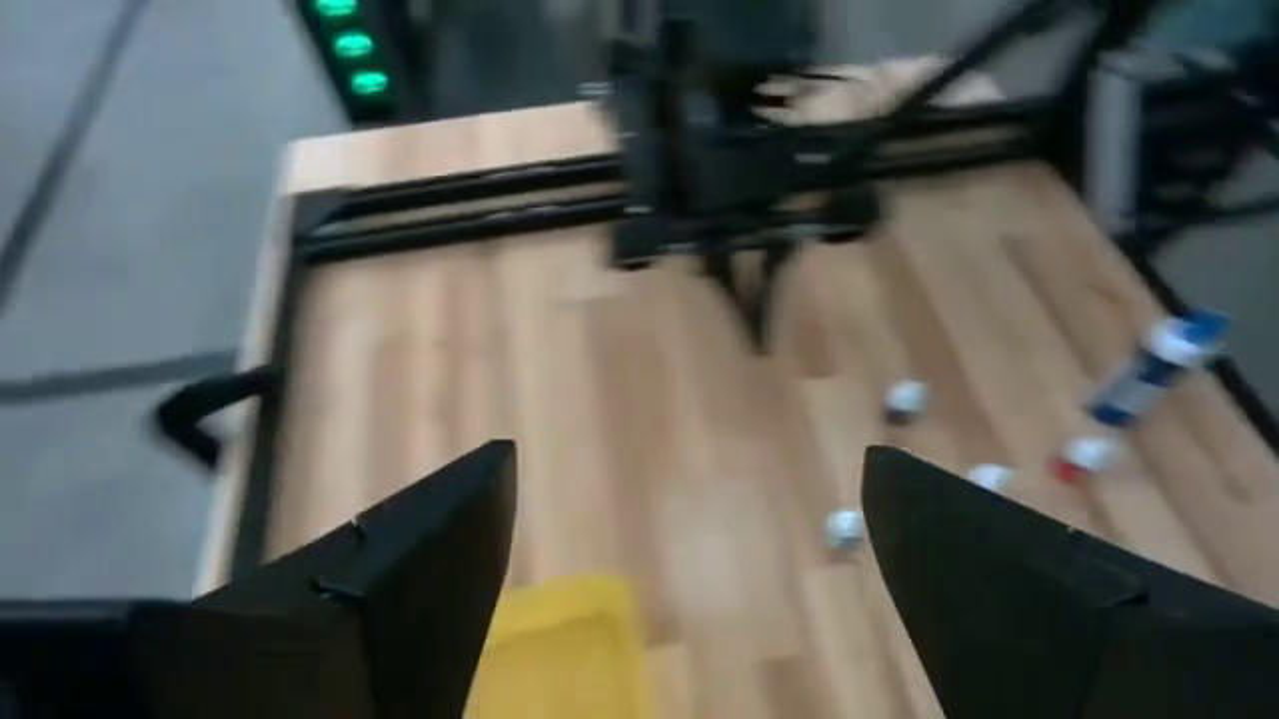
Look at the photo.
What does the blue-tipped bottle measure lengthwise?
A: 4 in
B: 2 in
Answer:
A
Would the blue-tipped bottle go between two walls 2.8 in apart?
A: No
B: Yes
Answer:
B
What's the depth of the blue-tipped bottle in this frame?
A: 16 in
B: 11 in
Answer:
A
